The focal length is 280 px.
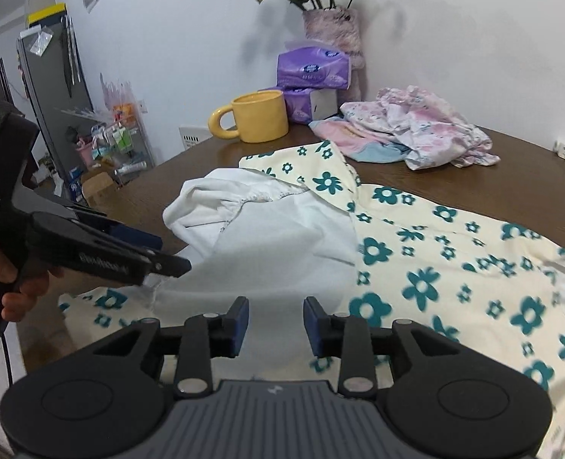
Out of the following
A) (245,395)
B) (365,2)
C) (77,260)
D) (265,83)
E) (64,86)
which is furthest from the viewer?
(64,86)

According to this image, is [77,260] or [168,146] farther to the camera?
[168,146]

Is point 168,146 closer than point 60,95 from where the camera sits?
Yes

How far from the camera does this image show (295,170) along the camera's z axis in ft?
1.09

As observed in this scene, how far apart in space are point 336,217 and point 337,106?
0.40m

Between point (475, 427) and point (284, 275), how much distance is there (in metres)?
0.19

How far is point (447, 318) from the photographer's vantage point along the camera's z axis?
0.17 meters

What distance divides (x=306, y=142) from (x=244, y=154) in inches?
4.14

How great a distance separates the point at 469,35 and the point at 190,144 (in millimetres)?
1242

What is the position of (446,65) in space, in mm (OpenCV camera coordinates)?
(362, -362, 471)

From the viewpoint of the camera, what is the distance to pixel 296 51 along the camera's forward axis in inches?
18.47

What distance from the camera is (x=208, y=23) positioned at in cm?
79.7

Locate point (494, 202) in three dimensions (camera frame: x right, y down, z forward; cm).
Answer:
(25.9, -3.4, 27.4)

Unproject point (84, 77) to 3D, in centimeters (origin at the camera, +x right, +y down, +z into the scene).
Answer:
(-180.6, -141.3, 184.8)

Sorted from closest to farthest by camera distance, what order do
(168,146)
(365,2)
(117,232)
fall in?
(117,232)
(365,2)
(168,146)

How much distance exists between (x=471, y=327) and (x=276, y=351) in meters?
0.14

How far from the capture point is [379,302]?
0.19 metres

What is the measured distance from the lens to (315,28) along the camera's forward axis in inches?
19.45

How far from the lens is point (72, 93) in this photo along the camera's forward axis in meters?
1.84

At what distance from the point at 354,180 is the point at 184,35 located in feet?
3.47

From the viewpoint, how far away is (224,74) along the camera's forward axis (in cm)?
90.8

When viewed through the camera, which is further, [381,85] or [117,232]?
[381,85]

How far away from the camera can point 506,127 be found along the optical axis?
0.45 metres
